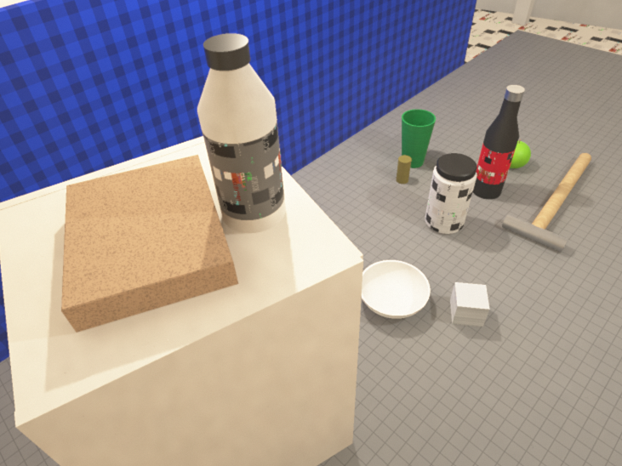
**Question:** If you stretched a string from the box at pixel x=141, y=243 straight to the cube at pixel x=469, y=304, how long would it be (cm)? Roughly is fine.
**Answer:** Approx. 53 cm.

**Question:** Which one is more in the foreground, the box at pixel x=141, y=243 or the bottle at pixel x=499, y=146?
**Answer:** The box.

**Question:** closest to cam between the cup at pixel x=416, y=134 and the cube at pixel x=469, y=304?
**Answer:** The cube.

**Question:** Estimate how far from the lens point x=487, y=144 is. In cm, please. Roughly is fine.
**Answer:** Approx. 88 cm.

